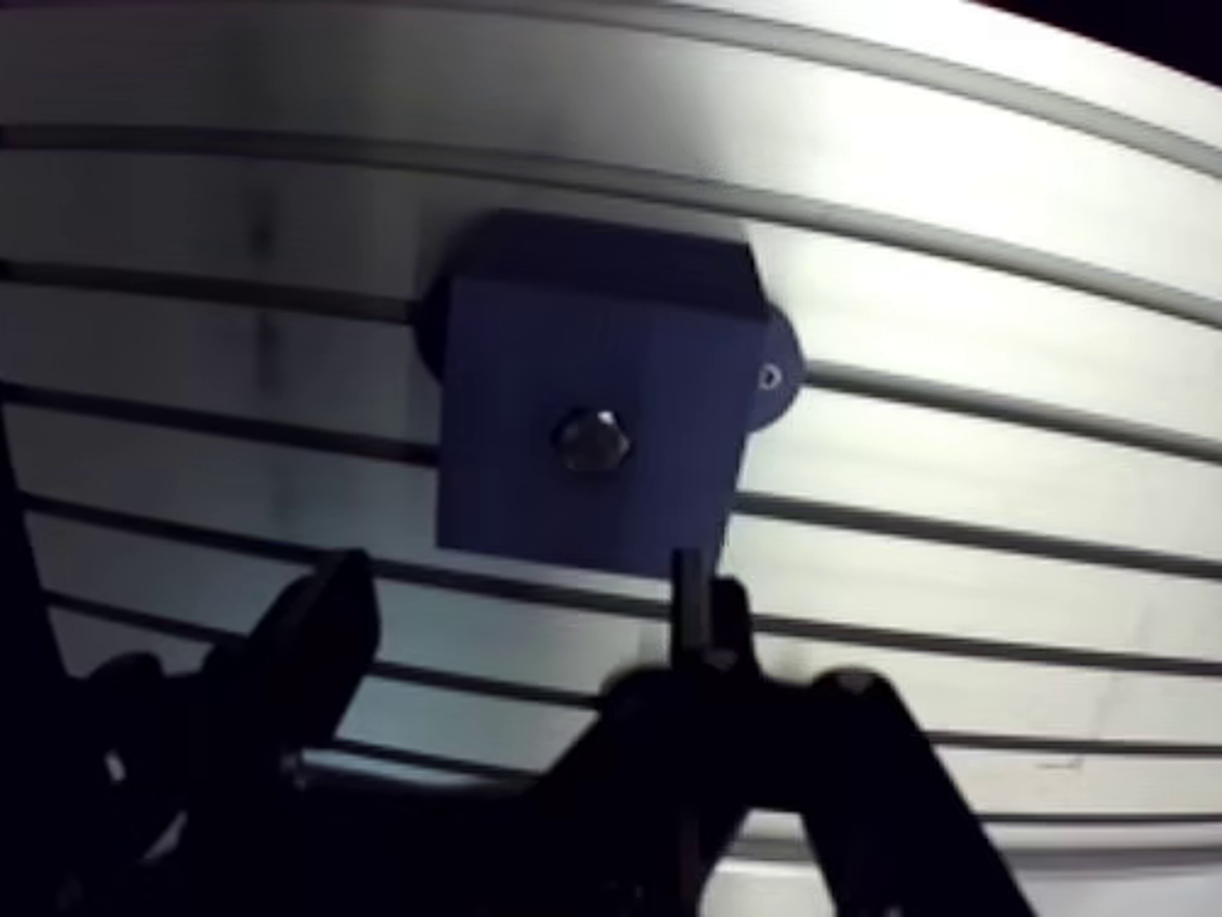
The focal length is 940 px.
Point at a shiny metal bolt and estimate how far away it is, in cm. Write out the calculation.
Pixel: (589, 437)
Edge pixels: (554, 441), (630, 441)
Apparent span = 630 - 554 = 76 px
Actual span: about 1.8 cm
Distance from the camera = focal length * actual span / apparent span = 940 * 1.8 / 76 = 22.3 cm
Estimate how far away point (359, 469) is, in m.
0.309
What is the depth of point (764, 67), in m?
0.245
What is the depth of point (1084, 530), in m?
0.322
